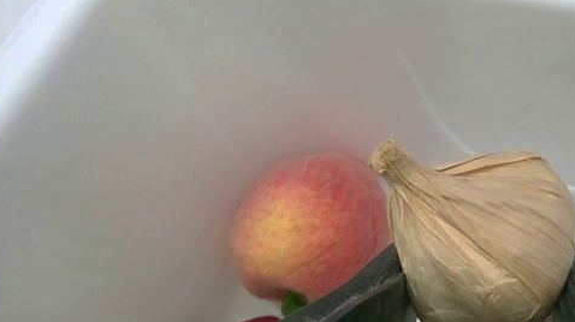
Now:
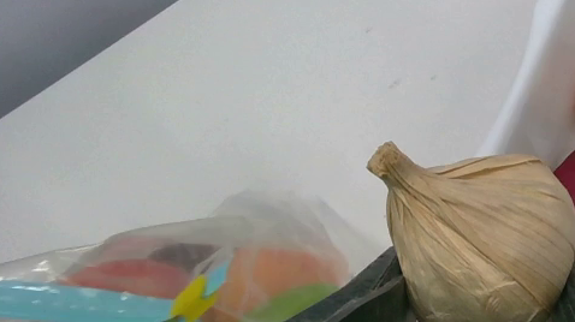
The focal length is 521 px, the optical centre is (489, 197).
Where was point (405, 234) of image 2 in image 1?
moved
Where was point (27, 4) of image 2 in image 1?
out of view
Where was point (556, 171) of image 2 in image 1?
out of view
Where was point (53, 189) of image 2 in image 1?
out of view
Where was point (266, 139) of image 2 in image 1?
out of view
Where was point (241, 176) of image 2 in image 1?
out of view
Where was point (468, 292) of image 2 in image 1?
moved
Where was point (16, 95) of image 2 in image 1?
out of view
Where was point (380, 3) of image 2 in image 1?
out of view
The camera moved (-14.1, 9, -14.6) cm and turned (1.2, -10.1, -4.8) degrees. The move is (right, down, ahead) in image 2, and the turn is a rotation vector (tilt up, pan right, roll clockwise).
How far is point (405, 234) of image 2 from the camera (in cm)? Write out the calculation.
Same point in image 1: it moved, so can't triangulate
Estimated depth ≈ 11.1 cm
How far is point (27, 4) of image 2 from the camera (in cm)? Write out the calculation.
Same point in image 1: out of view, so can't triangulate
Estimated depth ≈ 49.2 cm
